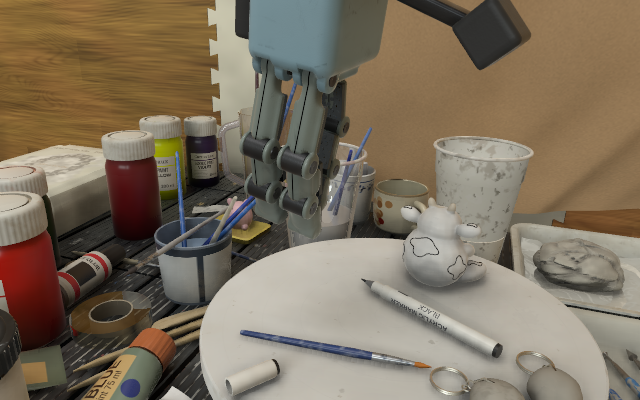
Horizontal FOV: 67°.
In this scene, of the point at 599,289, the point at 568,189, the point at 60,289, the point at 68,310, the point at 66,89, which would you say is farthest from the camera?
the point at 66,89

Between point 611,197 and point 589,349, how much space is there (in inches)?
16.39

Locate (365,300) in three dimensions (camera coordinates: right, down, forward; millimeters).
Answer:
(37, 82, 393)

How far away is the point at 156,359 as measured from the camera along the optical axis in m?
0.367

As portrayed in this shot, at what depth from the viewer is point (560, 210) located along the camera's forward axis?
71.1 cm

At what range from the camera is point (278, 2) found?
0.230 metres

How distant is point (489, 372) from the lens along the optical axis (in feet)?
1.033

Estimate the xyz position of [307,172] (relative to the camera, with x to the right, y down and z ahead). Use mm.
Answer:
(-7, -15, 259)

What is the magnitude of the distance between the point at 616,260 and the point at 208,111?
0.687m

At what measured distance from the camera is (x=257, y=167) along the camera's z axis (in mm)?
279

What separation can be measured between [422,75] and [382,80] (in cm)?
6.1

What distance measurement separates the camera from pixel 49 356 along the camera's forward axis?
402 millimetres

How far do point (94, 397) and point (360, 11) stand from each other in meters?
0.307

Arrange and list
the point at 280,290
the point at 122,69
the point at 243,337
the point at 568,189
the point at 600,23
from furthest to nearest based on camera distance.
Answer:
the point at 122,69, the point at 568,189, the point at 600,23, the point at 280,290, the point at 243,337

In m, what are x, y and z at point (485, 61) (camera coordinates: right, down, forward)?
(0.073, -0.061, 0.211)

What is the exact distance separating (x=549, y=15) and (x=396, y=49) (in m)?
0.207

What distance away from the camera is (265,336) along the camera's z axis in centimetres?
34.0

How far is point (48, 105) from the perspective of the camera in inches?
39.97

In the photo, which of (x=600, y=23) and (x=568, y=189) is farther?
(x=568, y=189)

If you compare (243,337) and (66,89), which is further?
(66,89)

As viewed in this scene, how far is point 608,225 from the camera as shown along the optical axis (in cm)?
73.0

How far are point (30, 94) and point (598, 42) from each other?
3.465ft

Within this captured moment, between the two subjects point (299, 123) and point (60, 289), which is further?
point (60, 289)
